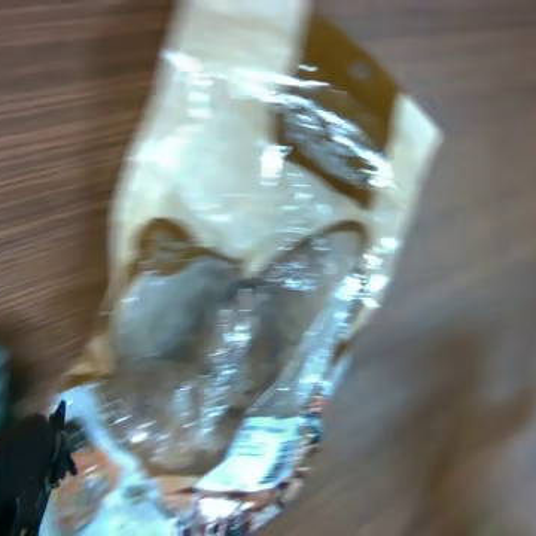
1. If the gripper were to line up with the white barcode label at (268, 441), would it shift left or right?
left
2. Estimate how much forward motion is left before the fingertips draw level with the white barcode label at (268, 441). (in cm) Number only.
11
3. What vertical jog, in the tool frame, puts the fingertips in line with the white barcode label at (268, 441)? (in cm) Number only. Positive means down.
11
